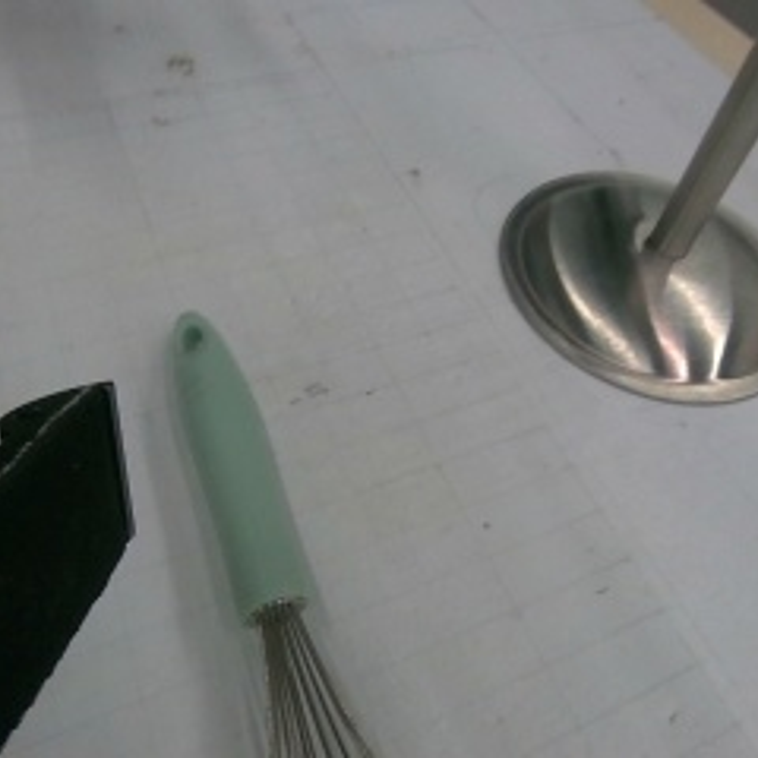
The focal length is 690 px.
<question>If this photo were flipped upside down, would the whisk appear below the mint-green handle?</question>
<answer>no</answer>
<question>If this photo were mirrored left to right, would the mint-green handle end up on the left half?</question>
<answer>no</answer>
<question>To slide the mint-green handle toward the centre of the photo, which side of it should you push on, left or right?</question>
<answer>left</answer>
